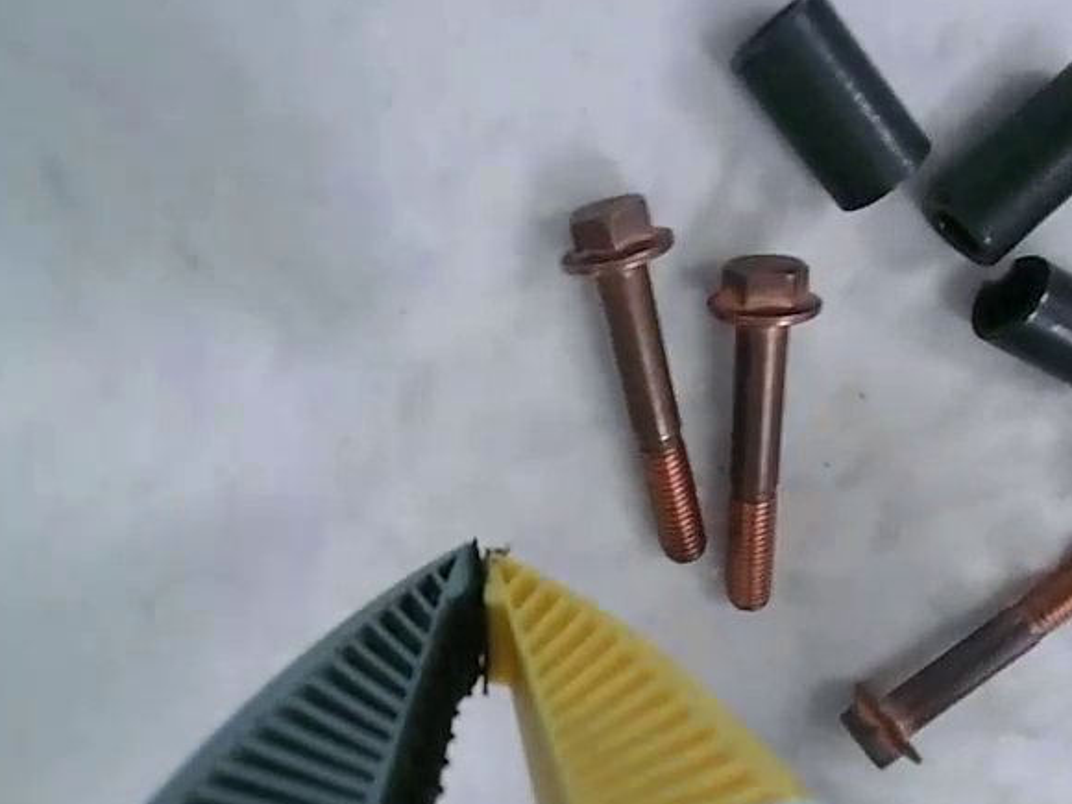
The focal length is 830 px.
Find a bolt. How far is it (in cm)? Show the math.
Pixel: (760, 422)
Endpoints: (765, 255), (765, 603)
Size in pixels = 603 - 255 = 348 px
Real size ≈ 7.5 cm
Distance = focal length × real size / size in pixels = 830 × 7.5 / 348 = 17.9 cm
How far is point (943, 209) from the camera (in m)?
0.156
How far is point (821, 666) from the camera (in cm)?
19.4
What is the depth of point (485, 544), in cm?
17.9
